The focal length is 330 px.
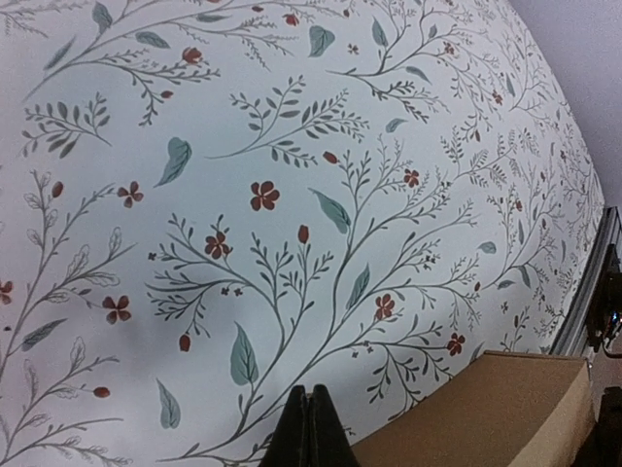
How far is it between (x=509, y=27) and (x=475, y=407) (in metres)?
0.483

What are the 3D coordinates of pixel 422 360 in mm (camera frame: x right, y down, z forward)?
(76, 87, 199)

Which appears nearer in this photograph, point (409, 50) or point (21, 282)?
point (21, 282)

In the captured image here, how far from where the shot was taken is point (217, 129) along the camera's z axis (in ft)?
0.546

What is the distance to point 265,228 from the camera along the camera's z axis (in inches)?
6.69

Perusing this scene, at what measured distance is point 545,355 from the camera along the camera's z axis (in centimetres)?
17.4

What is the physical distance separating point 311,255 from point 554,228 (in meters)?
0.305

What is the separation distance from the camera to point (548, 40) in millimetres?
402

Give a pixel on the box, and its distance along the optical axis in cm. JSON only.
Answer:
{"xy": [491, 413], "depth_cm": 14.8}

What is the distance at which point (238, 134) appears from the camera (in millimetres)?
171

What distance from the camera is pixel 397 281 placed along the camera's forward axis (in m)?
0.199

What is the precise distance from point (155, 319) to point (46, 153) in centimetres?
10.1

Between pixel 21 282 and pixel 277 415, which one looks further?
pixel 277 415

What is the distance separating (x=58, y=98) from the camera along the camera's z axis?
0.433 ft

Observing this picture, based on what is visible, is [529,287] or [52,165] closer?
[52,165]

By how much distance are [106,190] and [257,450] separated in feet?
0.504

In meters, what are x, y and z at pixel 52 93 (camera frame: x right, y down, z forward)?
(-0.136, -0.072, 0.131)

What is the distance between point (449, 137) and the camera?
0.242 meters
